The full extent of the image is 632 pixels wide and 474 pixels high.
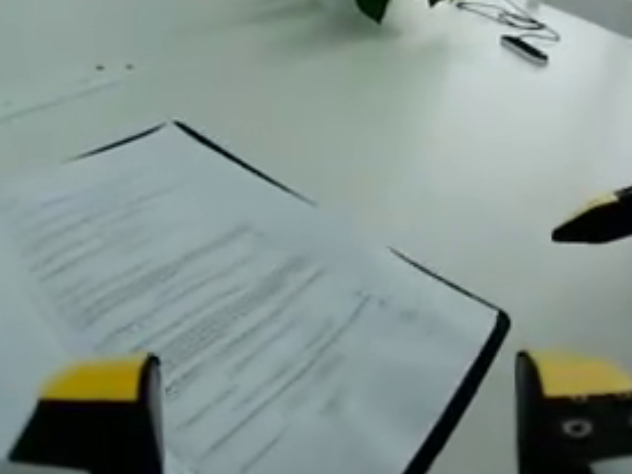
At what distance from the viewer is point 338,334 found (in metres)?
0.259

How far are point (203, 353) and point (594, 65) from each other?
105.1cm

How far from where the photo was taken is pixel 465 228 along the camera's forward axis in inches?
14.53

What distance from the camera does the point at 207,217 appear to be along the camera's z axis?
316mm

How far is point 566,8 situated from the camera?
6.052 ft

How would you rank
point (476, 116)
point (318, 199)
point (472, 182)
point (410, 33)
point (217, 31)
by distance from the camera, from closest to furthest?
point (318, 199) < point (472, 182) < point (476, 116) < point (217, 31) < point (410, 33)

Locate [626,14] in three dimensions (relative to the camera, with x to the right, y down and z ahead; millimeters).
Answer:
(1426, -942, 1705)

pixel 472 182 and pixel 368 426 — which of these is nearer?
pixel 368 426

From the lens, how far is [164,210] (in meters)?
0.312

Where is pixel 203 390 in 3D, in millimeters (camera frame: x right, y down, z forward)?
(-53, 74, 219)

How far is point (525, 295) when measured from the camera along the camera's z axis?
31.9 centimetres

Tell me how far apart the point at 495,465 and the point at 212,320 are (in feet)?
0.540

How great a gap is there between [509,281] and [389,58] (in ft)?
1.450

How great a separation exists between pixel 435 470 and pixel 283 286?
13.3cm

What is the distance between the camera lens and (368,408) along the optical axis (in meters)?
0.225

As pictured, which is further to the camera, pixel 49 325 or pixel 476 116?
pixel 476 116

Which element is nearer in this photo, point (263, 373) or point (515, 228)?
point (263, 373)

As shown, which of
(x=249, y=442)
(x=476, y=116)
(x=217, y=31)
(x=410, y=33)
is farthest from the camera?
(x=410, y=33)

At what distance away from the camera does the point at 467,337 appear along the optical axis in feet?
0.868

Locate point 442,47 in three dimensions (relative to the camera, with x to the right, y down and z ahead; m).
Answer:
(0.216, -0.317, 0.758)

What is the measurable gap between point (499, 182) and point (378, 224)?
0.154 metres

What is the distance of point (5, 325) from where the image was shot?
0.217 metres

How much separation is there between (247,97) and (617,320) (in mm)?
399
